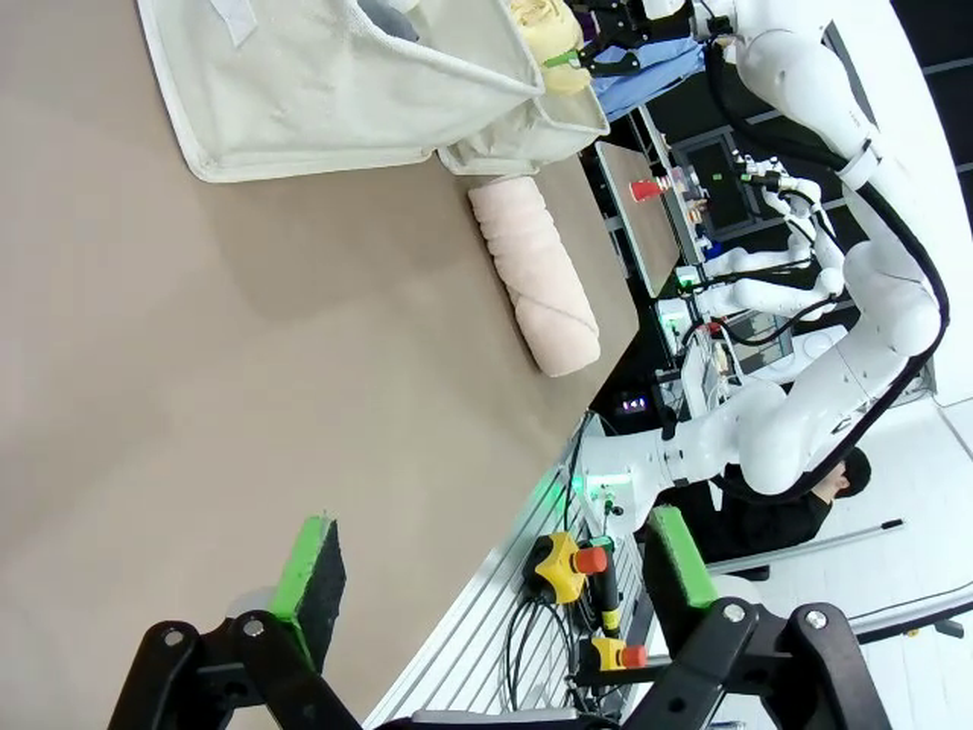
would the pale peach towel be more than 100 mm across
Yes or no?
no

The baskets vs the pale peach towel, which is nearer the lens?
baskets

Report the longest visible dimension of the pale peach towel. [mm] Number only.
211

Taking depth into account, what's the distance between the baskets at (336,92) and the pale peach towel at (532,274)? [mm] Number only.
324

